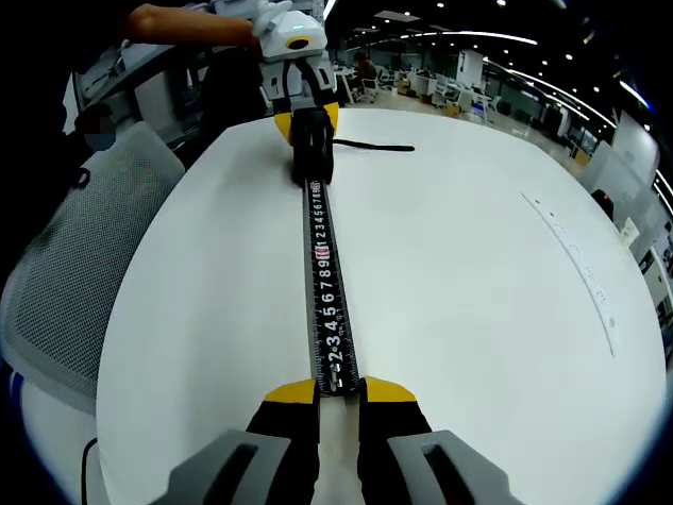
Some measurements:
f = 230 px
In this photo, does the spot at (x=338, y=350) lie less than 30 centimeters from the point the shot was taken from?
1) Yes
2) No
Answer:
1) Yes
Which is closer to where the photo was taken from, the spot at (x=416, y=381) or the spot at (x=213, y=295)?
1) the spot at (x=213, y=295)
2) the spot at (x=416, y=381)
Answer:
2) the spot at (x=416, y=381)
Does the spot at (x=500, y=177) lie farther from the camera than the spot at (x=296, y=377)?
1) Yes
2) No
Answer:
1) Yes
Compared with the spot at (x=292, y=371), is the spot at (x=441, y=102) farther from the camera?
1) No
2) Yes
Answer:
2) Yes
From the spot at (x=500, y=177), how far is the spot at (x=296, y=377)?
1) 42 centimeters
2) 71 centimeters
Answer:
1) 42 centimeters
I need the actual distance from the spot at (x=441, y=102) to the spot at (x=213, y=295), not the on-screen one.
1) 494 centimeters
2) 322 centimeters
Answer:
1) 494 centimeters
